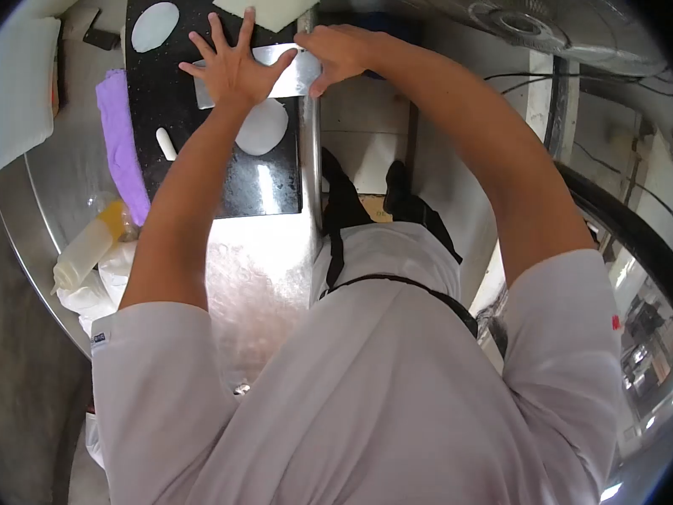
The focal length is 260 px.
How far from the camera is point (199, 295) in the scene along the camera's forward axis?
19.5 cm

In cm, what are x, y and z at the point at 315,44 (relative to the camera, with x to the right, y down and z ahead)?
(-2.4, -28.5, 27.0)

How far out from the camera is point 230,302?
2.011 ft

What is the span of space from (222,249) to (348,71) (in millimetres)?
434

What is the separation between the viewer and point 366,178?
1.303m

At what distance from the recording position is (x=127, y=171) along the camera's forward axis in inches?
14.59

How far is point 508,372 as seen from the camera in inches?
5.67

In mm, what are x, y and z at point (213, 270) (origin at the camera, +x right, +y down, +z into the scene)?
(-286, 40, 555)

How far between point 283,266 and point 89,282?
743mm

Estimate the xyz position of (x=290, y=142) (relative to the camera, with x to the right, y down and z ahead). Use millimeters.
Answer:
(-73, -181, 396)

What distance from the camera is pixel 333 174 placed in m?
1.222

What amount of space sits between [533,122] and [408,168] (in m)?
0.853

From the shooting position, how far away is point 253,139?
1.241ft

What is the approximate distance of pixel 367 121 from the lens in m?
1.181

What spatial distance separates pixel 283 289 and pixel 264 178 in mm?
285

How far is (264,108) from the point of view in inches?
13.83
